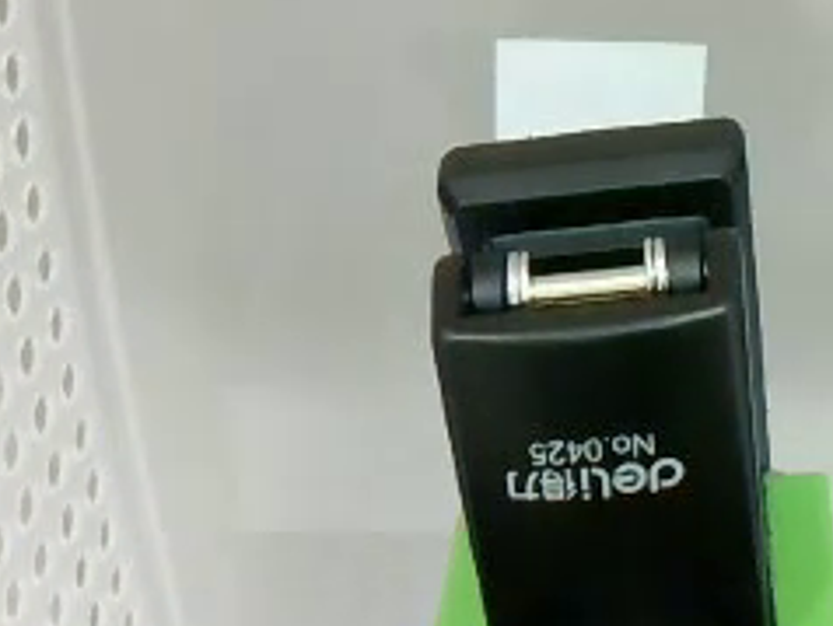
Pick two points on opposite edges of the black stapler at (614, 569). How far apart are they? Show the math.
Real span ~ 2.7 cm
Edge pixels: (482, 580), (771, 558)
Span in the image = sqrt((771 - 482)**2 + (580 - 558)**2) = 290 px
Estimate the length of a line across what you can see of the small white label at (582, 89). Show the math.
Real span ~ 3.5 cm
Edge pixels: (495, 89), (705, 89)
Span in the image = 705 - 495 = 210 px
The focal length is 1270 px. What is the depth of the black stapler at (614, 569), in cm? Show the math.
Distance = focal length * real span / span in the image = 1270 * 2.7 / 290 = 11.8 cm
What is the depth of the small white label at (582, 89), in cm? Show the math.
Distance = focal length * real span / span in the image = 1270 * 3.5 / 210 = 21.2 cm
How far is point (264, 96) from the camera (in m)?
0.215
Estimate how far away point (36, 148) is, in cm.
20.8
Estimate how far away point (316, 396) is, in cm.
23.8
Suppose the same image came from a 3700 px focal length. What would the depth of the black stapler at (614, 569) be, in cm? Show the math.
Distance = focal length * real span / span in the image = 3700 * 2.7 / 290 = 34.4 cm
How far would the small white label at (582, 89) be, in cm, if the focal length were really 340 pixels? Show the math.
Distance = focal length * real span / span in the image = 340 * 3.5 / 210 = 5.7 cm
